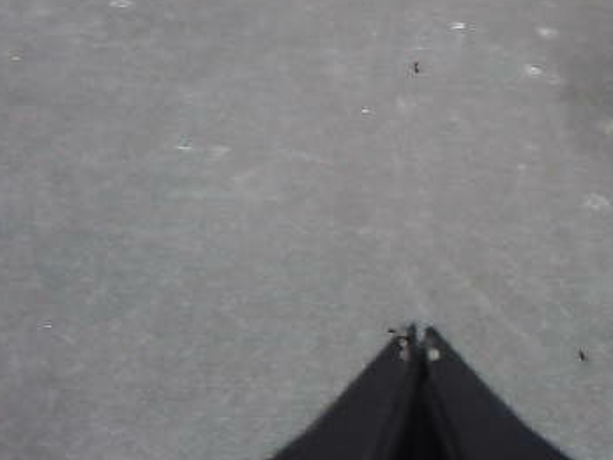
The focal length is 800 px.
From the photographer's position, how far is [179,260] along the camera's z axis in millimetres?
345

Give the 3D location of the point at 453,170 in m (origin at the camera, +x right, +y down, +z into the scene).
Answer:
(0.074, -0.030, 0.403)

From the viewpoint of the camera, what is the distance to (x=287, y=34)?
54.2cm

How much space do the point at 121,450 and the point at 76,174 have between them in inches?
6.68

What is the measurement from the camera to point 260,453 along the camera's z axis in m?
0.265

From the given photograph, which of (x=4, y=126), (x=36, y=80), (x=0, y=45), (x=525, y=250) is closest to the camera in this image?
(x=525, y=250)

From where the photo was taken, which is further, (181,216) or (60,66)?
(60,66)

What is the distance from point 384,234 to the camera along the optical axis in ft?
1.180

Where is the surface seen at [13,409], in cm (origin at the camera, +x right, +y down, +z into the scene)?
(-9.5, 5.8, 28.3)

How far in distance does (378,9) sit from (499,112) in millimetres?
170

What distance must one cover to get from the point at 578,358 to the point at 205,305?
0.145m

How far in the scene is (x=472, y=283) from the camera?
1.087ft

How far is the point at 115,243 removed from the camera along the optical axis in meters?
0.356

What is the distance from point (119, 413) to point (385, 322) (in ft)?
0.329

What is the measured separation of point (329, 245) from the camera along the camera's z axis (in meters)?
0.354

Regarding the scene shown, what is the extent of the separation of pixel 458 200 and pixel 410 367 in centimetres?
27.5

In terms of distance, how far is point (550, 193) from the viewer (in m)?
0.386

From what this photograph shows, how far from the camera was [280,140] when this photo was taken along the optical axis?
427 mm

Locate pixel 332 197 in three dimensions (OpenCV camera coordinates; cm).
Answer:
(1.3, -1.6, 38.4)

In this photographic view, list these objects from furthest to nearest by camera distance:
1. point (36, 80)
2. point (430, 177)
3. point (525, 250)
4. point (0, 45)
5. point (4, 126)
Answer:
1. point (0, 45)
2. point (36, 80)
3. point (4, 126)
4. point (430, 177)
5. point (525, 250)

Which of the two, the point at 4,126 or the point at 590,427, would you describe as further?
the point at 4,126

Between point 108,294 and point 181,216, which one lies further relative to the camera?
point 181,216

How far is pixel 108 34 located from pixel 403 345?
0.457 m
